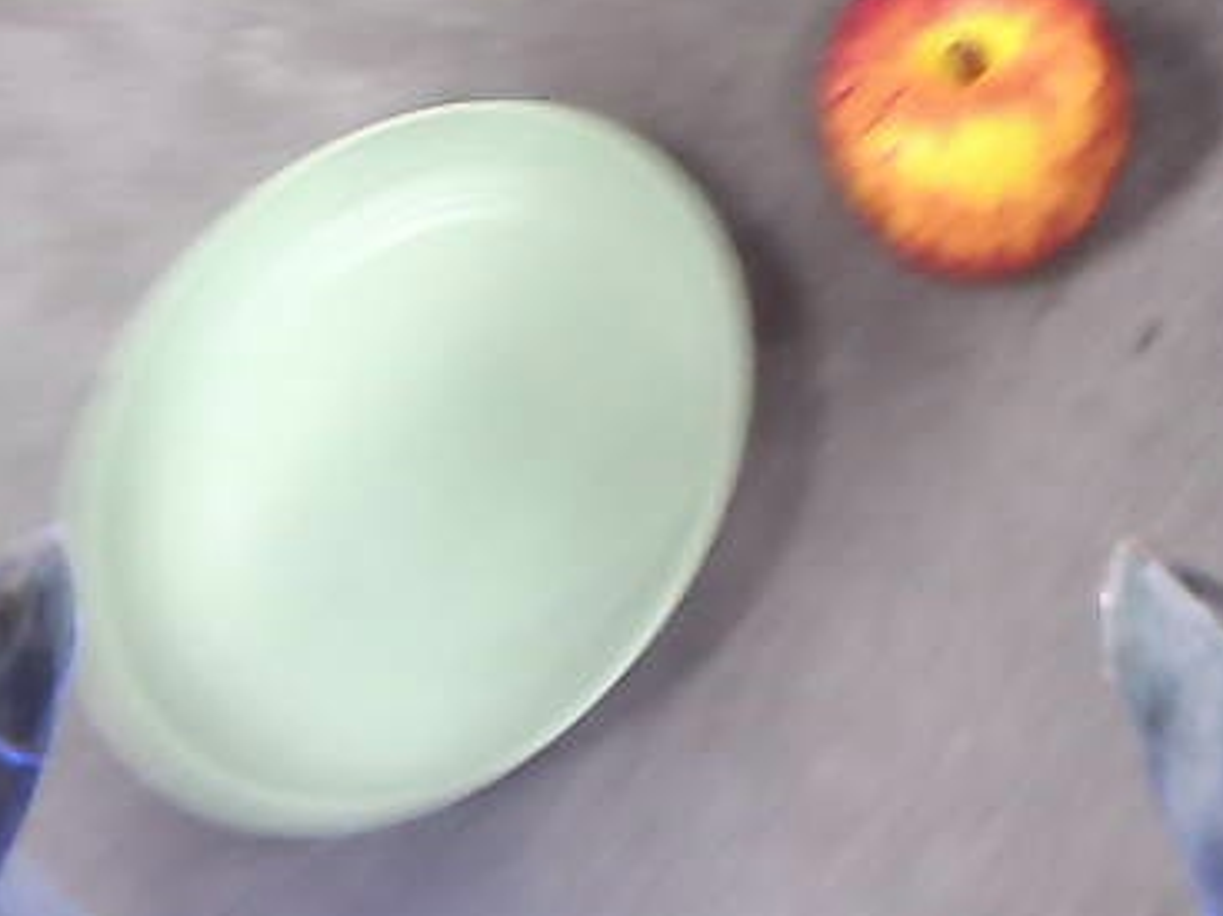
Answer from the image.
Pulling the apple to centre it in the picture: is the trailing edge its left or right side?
right
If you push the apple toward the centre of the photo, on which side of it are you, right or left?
right
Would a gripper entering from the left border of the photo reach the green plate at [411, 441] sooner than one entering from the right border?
yes
